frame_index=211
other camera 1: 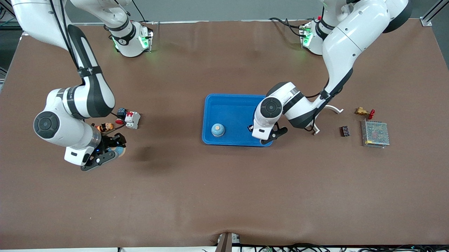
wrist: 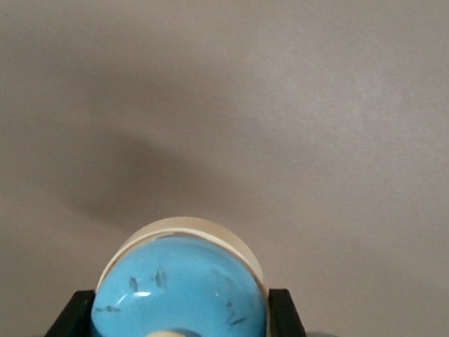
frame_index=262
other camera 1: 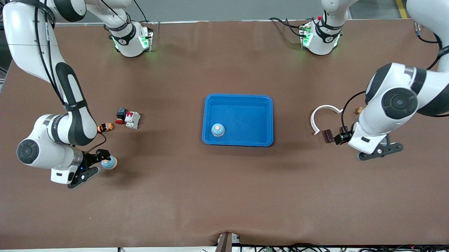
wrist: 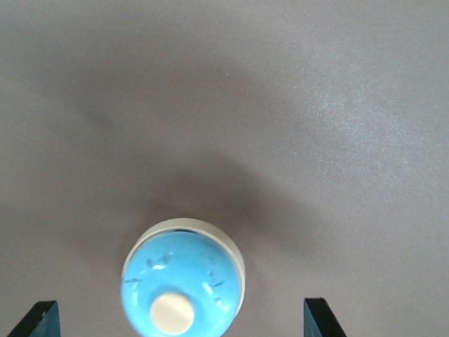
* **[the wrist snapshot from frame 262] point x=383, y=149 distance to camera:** 20.7 cm
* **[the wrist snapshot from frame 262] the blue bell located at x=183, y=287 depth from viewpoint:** 18.6 cm
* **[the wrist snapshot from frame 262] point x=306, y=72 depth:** 20.2 cm
